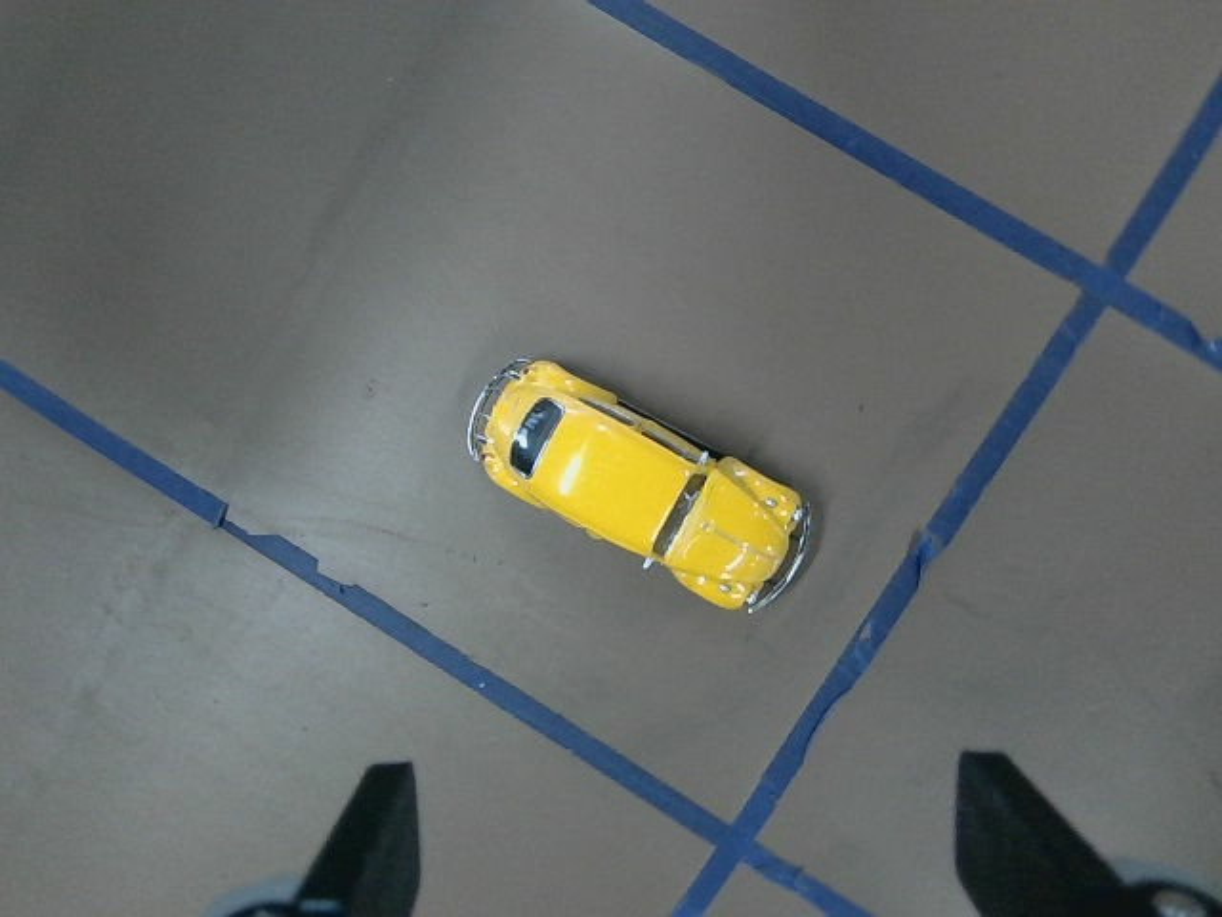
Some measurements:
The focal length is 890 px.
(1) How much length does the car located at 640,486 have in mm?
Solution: approximately 133 millimeters
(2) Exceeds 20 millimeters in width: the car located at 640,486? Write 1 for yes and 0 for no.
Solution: 1
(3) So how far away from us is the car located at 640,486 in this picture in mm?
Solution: approximately 289 millimeters
